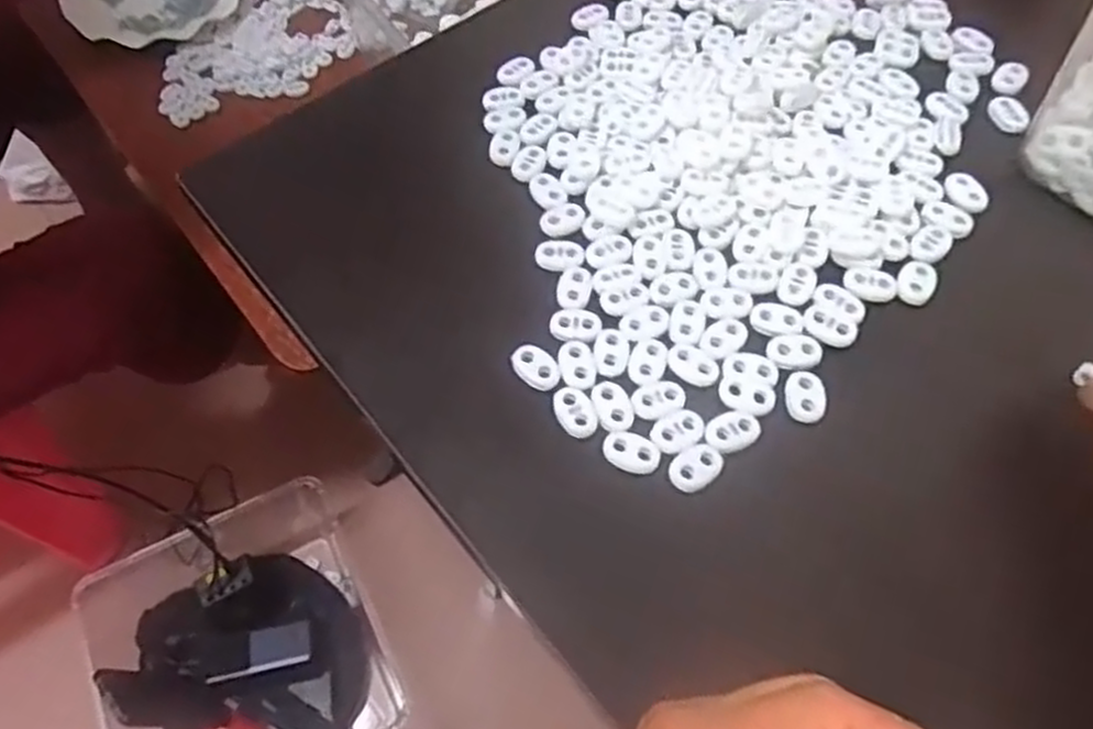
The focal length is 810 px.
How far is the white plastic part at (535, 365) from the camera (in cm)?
34.4
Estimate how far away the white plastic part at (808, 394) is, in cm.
33.5
